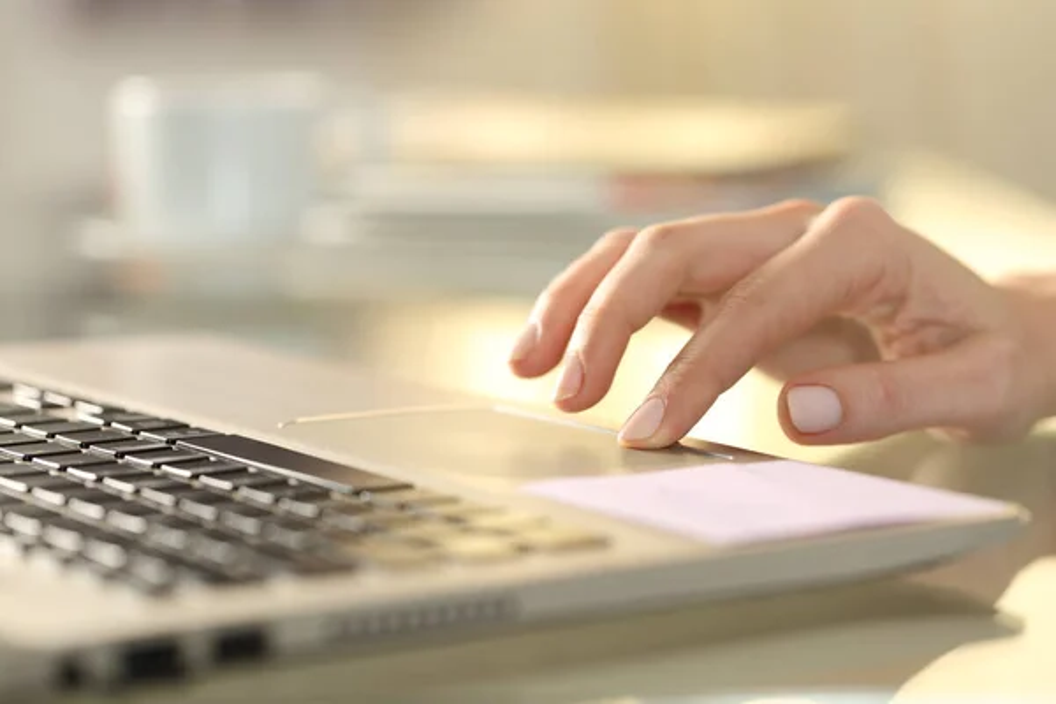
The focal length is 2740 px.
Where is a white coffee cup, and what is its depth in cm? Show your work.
Location: (215, 157)
Edges: (113, 171), (315, 143)
Apparent size = √((315 − 113)² + (171 − 143)²) = 204 px
Real size ≈ 8.5 cm
Depth = focal length × real size ÷ apparent size = 2740 × 8.5 ÷ 204 = 114.2 cm
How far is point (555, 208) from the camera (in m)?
1.162
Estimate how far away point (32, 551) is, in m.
0.489
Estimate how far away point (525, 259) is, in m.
1.148
